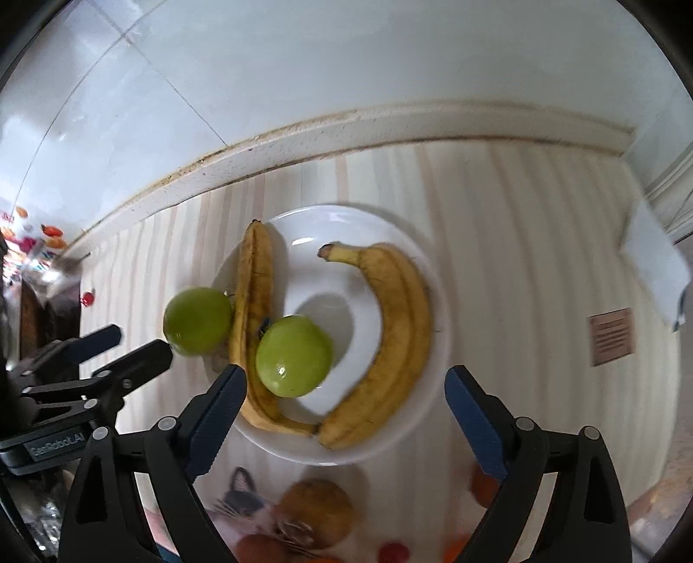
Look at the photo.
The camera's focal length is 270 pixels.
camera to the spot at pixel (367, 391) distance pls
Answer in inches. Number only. 6.8
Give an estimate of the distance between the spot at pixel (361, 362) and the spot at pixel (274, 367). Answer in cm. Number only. 7.2
